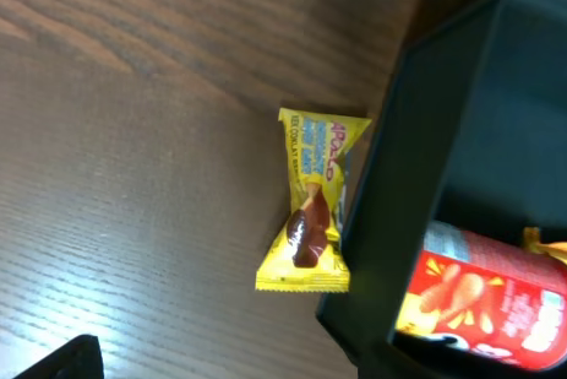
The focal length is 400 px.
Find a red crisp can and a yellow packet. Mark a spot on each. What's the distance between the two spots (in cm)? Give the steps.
Red crisp can: pixel (492, 297), depth ≈ 19.6 cm
Yellow packet: pixel (303, 266), depth ≈ 22.9 cm
Difference across the image ≈ 8.9 cm
Depth difference = 22.9 - 19.6 = 3.3 cm
Total distance = sqrt(difference across the image^2 + depth difference^2) = sqrt(8.9^2 + 3.3^2) = 9.5 cm
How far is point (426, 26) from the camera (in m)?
0.252
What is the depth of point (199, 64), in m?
0.241
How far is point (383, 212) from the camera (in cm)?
21.8
